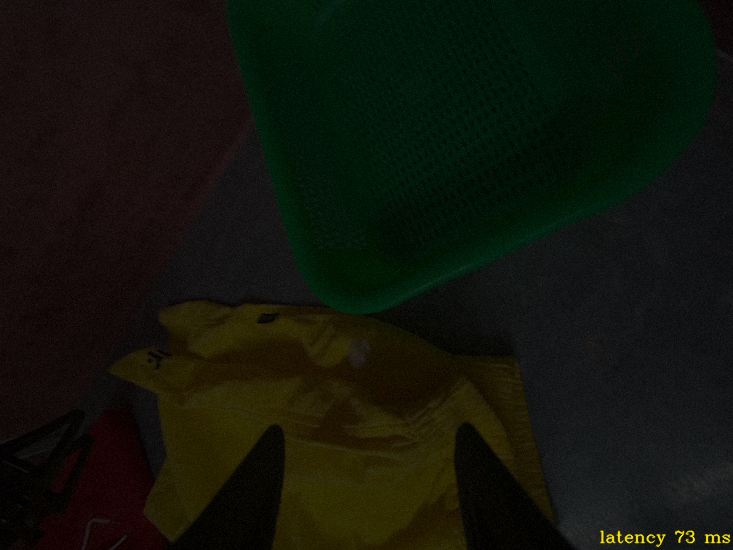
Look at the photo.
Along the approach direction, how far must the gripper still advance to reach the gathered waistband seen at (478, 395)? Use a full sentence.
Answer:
The gathered waistband seen at (478, 395) lies ahead of the gripper tips, along the gripper axis, by 82 millimetres.
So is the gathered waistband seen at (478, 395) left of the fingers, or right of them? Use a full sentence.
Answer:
Horizontally, the gathered waistband seen at (478, 395) is offset from the gripper to the right.
